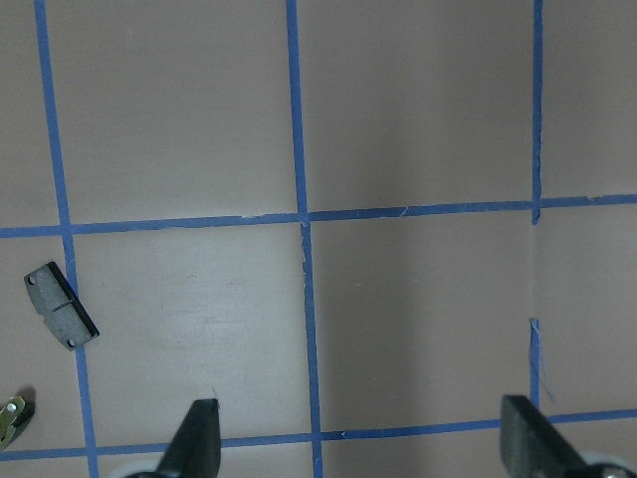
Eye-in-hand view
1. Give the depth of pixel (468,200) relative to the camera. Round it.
Roughly 48 cm from the viewpoint.
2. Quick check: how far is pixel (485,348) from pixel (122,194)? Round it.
roughly 41 cm
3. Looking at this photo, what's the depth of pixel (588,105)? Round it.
Roughly 47 cm.
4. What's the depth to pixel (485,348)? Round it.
The camera is 50 cm from pixel (485,348).
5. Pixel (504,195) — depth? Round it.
I'd say 48 cm.
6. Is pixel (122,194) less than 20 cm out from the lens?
no
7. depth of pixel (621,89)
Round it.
Around 47 cm.
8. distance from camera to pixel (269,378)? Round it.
Around 49 cm.
